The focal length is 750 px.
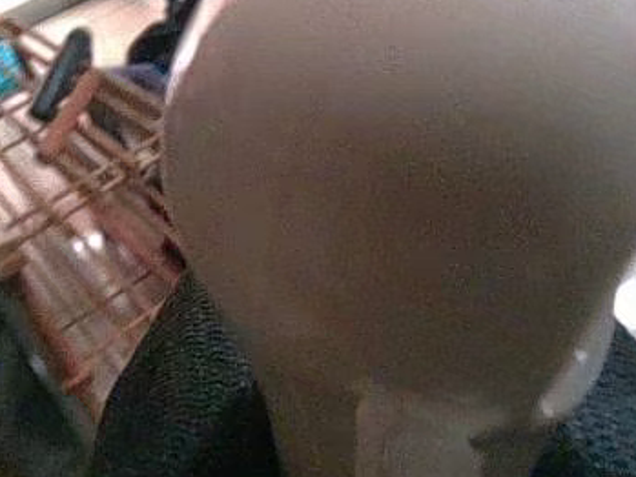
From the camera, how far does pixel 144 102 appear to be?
77.9cm

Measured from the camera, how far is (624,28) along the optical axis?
0.168 ft

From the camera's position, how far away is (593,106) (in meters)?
0.051

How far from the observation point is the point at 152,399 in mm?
65

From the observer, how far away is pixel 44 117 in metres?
0.763

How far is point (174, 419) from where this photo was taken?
2.48 inches

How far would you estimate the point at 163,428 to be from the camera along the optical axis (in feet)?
0.206

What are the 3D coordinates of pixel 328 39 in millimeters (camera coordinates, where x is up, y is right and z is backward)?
(14, 1, -51)

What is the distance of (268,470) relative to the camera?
0.216 feet

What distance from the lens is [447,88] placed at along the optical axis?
0.050m

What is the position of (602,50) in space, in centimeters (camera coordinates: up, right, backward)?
(1.3, 2.0, -5.1)
